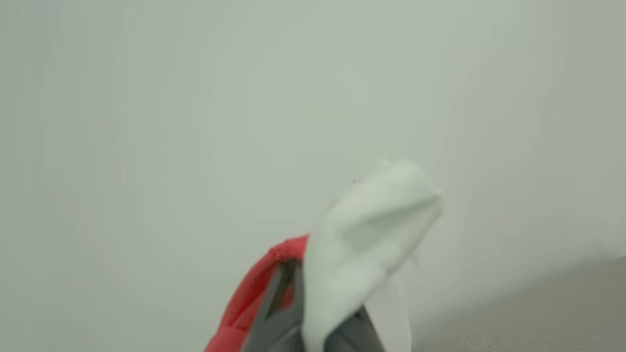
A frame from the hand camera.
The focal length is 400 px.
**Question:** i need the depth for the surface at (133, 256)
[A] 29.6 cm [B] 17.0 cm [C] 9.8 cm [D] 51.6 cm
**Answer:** [D] 51.6 cm

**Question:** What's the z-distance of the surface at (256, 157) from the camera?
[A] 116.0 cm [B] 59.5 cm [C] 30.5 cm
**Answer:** [B] 59.5 cm

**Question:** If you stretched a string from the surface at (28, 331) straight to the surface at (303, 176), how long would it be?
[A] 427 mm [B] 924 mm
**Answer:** [A] 427 mm

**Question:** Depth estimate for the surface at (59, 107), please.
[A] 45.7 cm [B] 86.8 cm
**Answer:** [A] 45.7 cm

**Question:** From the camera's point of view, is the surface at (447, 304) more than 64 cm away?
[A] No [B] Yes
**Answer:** [B] Yes

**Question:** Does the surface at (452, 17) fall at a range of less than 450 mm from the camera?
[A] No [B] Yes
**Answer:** [A] No

